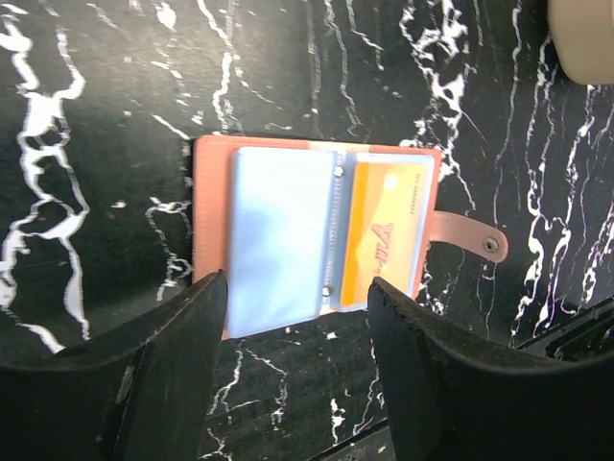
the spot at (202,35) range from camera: 0.16 m
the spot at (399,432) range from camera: 0.10 m
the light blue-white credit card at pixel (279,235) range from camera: 0.19 m
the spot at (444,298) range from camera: 0.29 m
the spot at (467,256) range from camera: 0.29 m
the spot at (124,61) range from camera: 0.15 m
